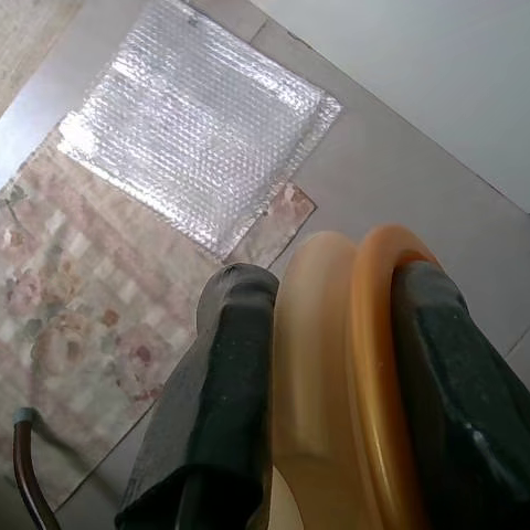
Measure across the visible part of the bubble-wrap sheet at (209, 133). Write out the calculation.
Real span ~ 31.3 cm
Edge pixels: (109, 66), (276, 178)
Span in the image = sqrt((276 - 109)**2 + (178 - 66)**2) = 201 px
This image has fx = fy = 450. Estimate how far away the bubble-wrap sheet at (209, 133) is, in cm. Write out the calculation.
Depth = focal length * real span / span in the image = 450 * 31.3 / 201 = 70.1 cm
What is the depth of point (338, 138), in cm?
65.6
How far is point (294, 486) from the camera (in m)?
0.073
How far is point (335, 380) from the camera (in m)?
0.074
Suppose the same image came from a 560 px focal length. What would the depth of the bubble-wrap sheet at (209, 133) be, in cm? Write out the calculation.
Depth = focal length * real span / span in the image = 560 * 31.3 / 201 = 87.2 cm
